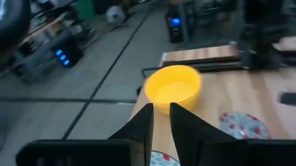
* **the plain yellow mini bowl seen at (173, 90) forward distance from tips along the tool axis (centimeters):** 21.6
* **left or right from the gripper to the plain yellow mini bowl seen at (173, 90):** right
